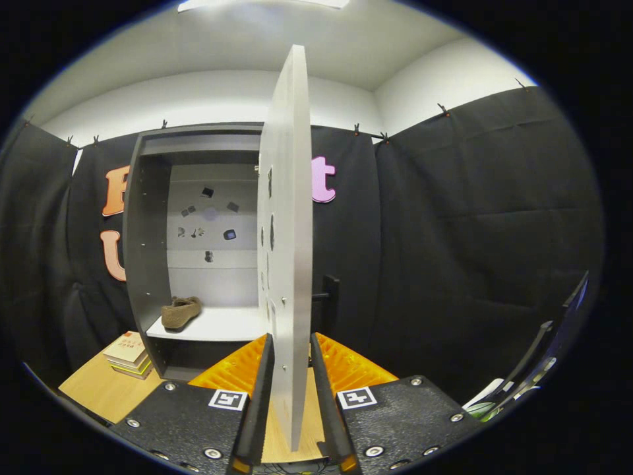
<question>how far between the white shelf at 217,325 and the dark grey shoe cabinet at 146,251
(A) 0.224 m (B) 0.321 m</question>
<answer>B</answer>
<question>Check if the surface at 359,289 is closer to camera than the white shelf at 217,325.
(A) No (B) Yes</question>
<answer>A</answer>
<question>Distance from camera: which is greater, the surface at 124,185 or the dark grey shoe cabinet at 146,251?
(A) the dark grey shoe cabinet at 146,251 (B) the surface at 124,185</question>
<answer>B</answer>
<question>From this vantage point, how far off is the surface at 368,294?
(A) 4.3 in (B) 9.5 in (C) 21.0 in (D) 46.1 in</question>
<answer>D</answer>
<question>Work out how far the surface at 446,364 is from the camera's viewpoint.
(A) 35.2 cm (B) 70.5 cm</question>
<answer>B</answer>
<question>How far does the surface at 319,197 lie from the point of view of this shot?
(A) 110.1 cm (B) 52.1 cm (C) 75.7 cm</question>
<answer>A</answer>
